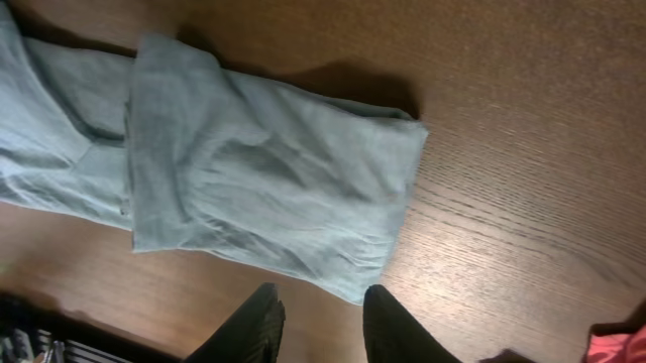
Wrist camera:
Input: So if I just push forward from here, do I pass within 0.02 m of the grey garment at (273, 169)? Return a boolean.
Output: False
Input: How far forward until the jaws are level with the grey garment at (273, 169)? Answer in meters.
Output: 0.146
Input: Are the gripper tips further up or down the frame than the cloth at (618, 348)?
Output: Up
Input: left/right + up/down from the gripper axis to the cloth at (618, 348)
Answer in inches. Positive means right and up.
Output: [9.7, -6.6]
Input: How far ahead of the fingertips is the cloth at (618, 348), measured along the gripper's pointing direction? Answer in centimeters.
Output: 11.8
